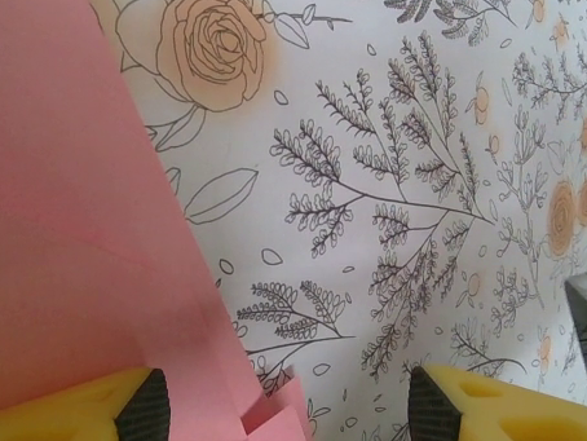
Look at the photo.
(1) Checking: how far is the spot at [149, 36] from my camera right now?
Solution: ~92 millimetres
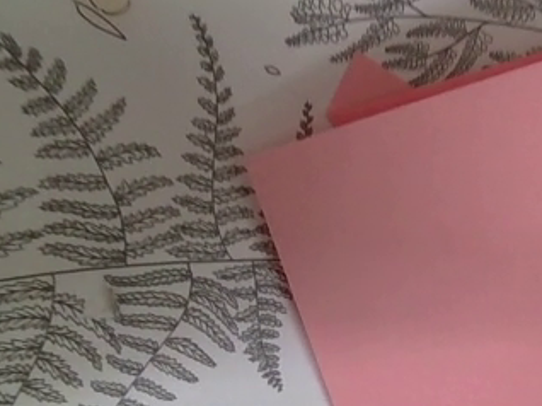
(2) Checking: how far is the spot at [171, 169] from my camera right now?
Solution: ~134 millimetres
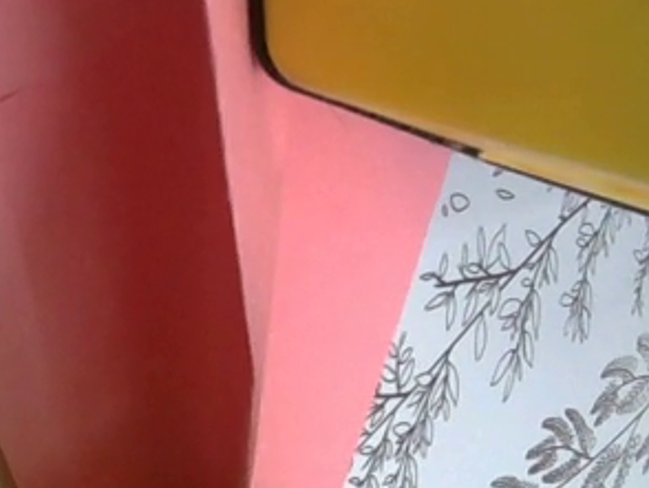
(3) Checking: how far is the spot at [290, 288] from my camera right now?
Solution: ~107 millimetres
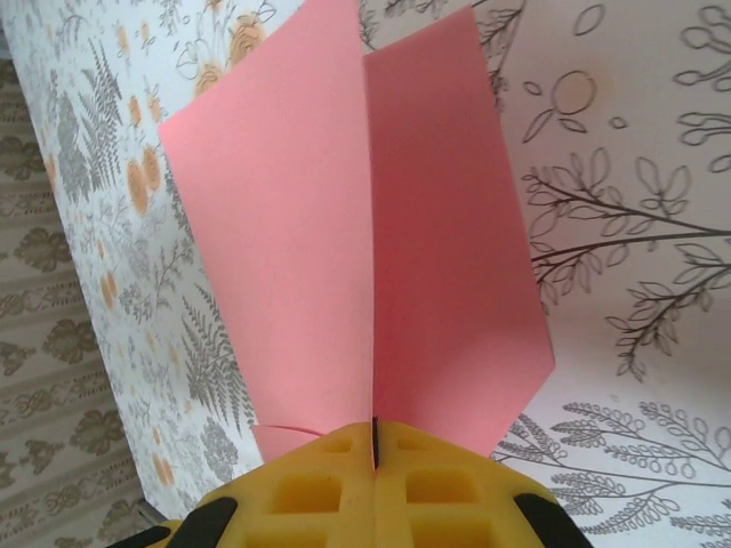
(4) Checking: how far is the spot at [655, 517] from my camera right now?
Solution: ~103 millimetres
